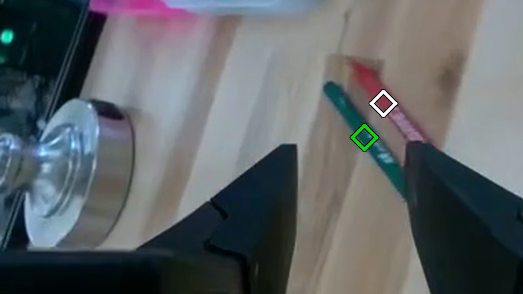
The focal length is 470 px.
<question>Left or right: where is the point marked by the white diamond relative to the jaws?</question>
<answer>Right.</answer>
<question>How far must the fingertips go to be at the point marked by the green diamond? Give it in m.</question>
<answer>Roughly 0.126 m.</answer>
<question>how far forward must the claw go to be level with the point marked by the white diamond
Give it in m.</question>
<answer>Roughly 0.121 m.</answer>
